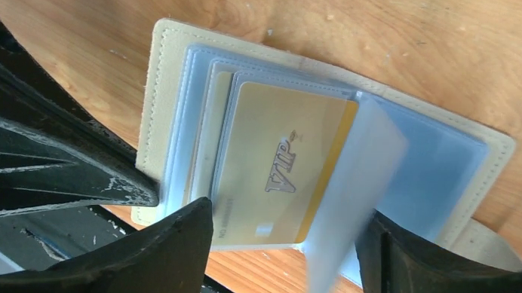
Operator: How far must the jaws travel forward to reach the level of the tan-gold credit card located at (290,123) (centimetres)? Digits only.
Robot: 1.9
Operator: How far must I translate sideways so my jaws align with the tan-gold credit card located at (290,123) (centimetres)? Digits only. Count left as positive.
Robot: -0.4
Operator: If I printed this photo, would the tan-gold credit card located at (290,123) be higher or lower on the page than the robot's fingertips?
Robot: higher
